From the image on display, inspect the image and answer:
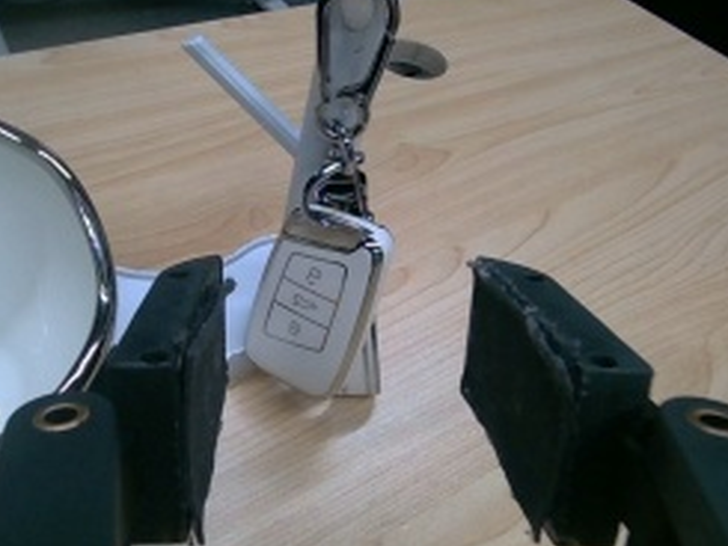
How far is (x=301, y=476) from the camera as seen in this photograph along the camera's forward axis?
0.23m

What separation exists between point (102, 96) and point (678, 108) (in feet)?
1.22

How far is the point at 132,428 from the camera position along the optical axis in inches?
2.83

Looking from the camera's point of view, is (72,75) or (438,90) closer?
(72,75)

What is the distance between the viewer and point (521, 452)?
0.296 ft

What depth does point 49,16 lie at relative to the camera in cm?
154.6

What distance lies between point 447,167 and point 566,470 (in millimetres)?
297

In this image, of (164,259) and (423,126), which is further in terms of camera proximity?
(423,126)

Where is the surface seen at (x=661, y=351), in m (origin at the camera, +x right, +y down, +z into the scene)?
(0.131, 0.035, 0.304)

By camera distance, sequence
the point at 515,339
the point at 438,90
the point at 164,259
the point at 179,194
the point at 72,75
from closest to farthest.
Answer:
the point at 515,339, the point at 164,259, the point at 179,194, the point at 72,75, the point at 438,90

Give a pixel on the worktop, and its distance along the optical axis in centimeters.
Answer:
[619, 140], 41.7 centimeters

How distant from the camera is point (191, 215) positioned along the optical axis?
29.7cm

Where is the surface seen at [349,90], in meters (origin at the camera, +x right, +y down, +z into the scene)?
(-0.005, -0.051, 0.180)

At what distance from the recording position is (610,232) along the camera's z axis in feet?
1.16

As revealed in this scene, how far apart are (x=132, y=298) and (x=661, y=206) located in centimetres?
29.2

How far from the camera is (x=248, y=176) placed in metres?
0.32

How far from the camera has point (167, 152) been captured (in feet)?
1.06

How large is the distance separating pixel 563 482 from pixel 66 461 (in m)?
0.06
